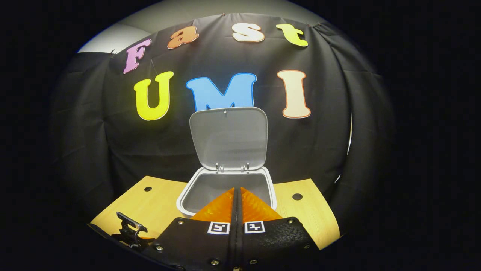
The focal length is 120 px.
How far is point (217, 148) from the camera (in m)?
0.311
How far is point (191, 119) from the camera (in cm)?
27.2
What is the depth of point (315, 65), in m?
0.449
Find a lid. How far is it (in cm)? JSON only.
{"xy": [227, 129], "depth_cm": 28.6}
